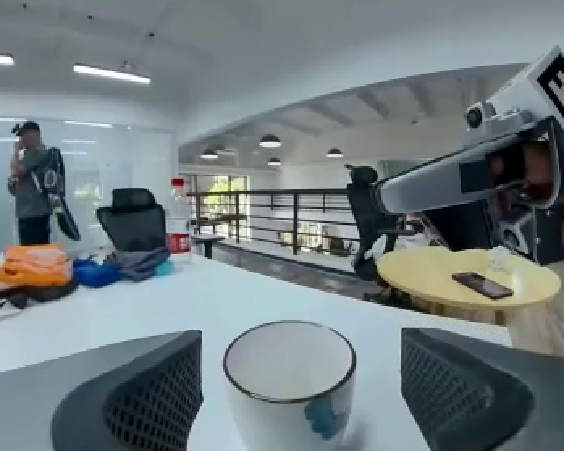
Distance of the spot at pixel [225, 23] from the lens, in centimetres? The depth is 312.0 centimetres.
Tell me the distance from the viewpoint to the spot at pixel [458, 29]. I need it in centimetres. I'd estimate 160.6 centimetres.
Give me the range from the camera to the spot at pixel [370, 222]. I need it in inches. Maybe 67.7 inches.
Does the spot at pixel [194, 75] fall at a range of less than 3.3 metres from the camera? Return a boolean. false
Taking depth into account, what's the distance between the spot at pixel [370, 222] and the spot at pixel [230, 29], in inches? Just about 151.8 inches.
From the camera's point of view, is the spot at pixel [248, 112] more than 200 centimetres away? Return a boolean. true
